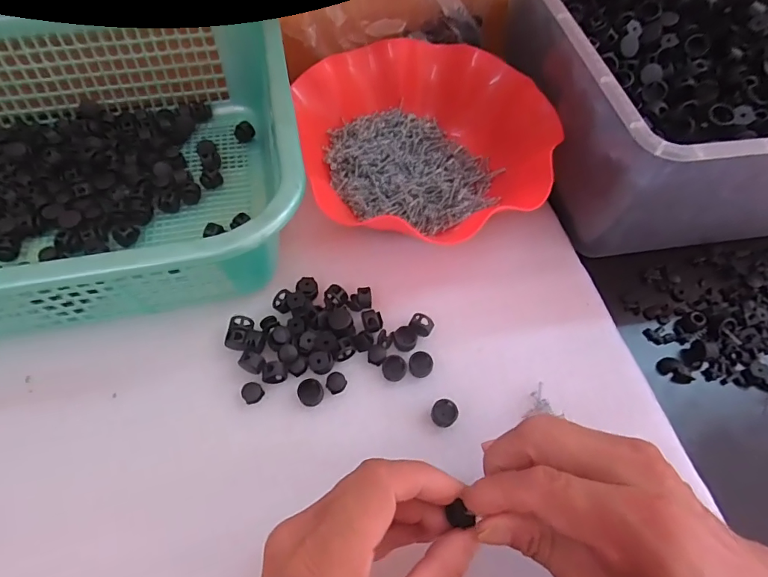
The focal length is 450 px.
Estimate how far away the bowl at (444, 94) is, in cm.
39.0
